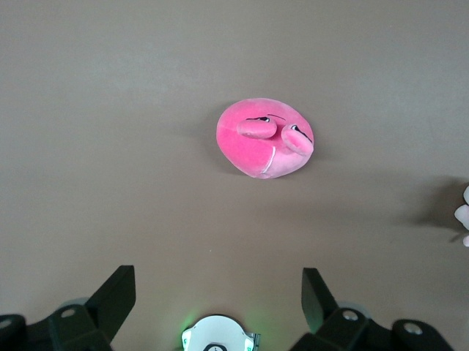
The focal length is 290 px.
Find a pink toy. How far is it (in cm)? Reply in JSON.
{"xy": [264, 137], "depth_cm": 44.1}
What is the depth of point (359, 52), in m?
0.57
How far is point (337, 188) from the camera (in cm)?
63.3
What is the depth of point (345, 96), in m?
0.59
